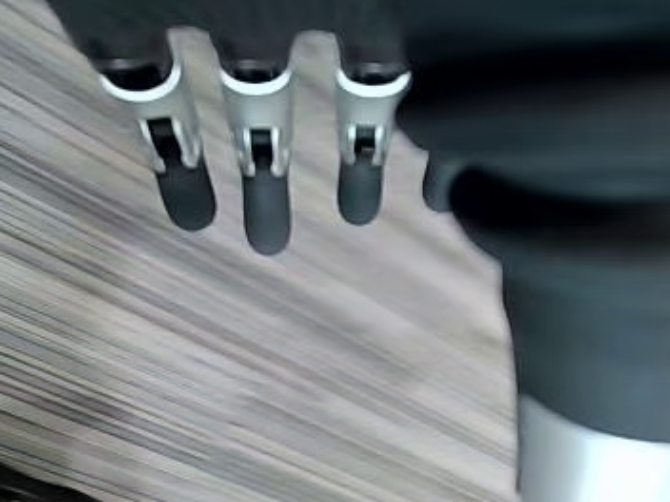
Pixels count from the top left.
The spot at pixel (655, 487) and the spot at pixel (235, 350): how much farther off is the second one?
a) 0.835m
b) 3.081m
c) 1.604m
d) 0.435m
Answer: d
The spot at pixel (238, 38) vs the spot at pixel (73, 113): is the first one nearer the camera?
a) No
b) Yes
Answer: b
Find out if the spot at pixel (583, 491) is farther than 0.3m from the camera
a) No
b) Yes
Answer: a
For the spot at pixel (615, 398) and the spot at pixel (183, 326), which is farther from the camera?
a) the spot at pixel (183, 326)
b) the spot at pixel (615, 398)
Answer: a
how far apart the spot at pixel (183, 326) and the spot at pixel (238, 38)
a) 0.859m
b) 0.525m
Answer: b
